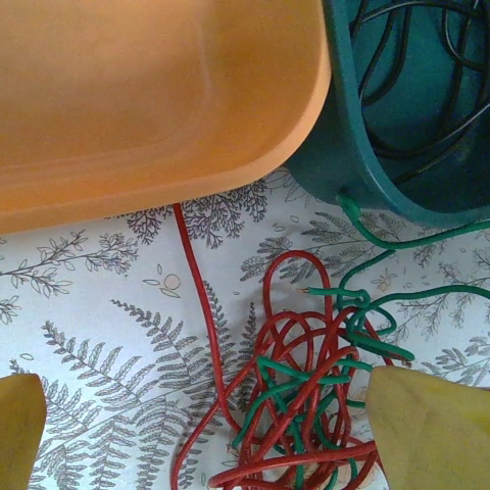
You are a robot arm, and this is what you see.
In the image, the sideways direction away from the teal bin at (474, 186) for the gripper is left.
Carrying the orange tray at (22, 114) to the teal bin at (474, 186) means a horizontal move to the right in the frame.
